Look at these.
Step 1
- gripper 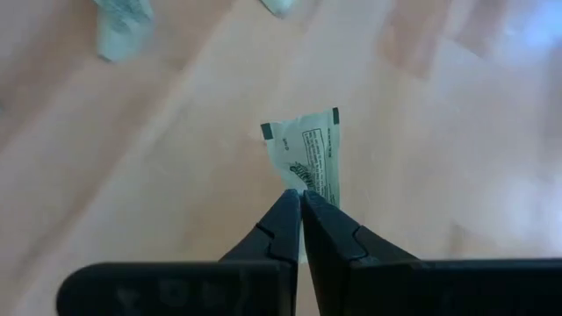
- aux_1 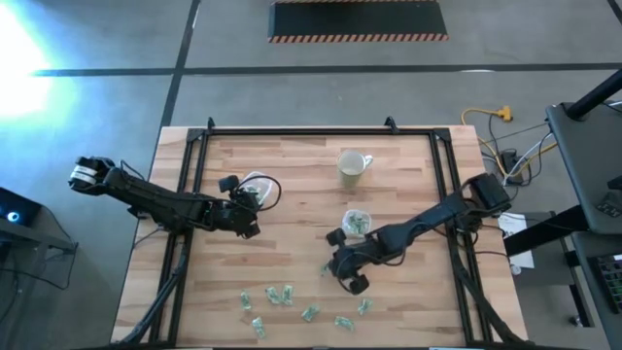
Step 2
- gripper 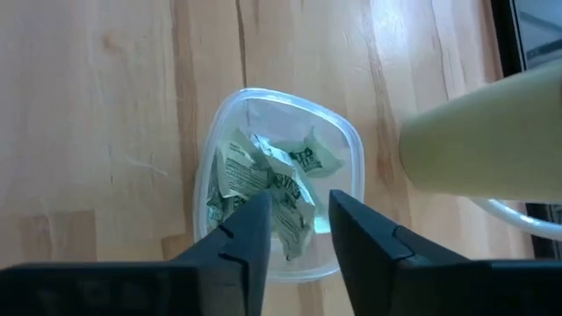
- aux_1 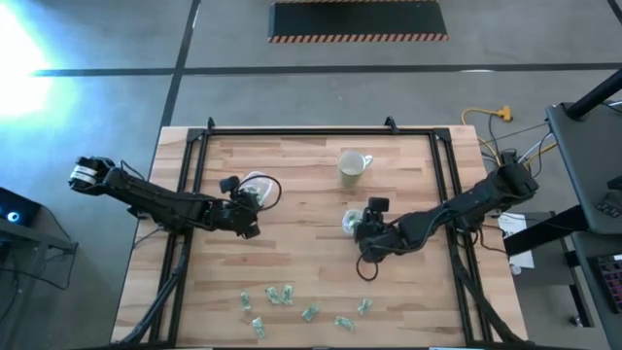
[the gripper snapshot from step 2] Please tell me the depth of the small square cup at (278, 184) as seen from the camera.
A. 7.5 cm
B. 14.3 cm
B
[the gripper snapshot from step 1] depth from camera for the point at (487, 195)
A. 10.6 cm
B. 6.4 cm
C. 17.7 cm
C
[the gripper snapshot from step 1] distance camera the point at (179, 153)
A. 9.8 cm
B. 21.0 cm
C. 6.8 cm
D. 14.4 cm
D
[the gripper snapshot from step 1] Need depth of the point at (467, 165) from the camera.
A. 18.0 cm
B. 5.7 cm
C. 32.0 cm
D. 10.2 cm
A
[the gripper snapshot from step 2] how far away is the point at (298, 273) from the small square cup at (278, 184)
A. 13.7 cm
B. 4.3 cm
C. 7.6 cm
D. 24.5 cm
B
